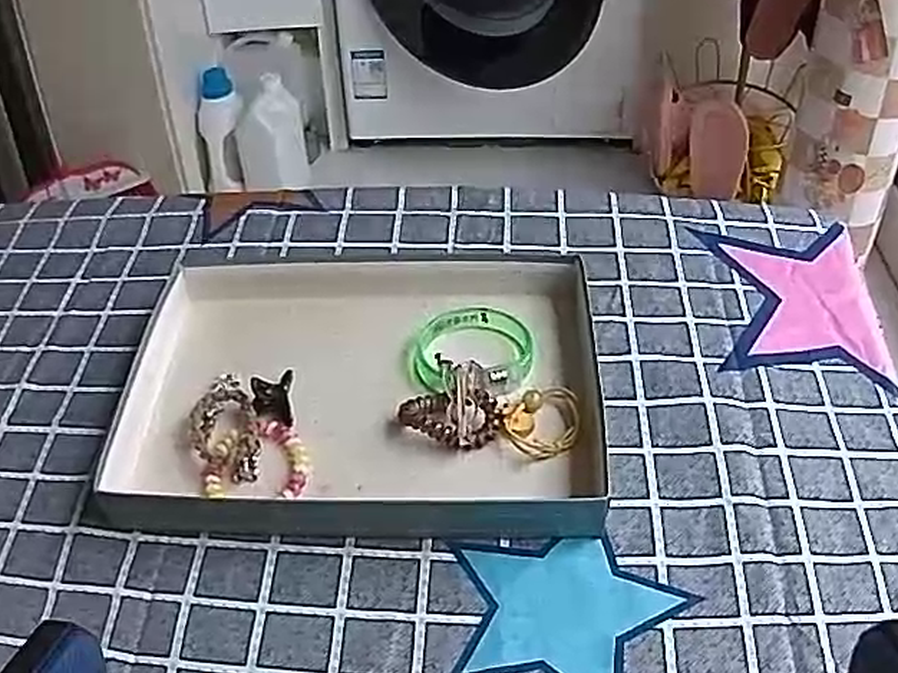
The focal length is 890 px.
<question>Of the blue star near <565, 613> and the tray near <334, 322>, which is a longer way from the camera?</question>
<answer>The tray</answer>
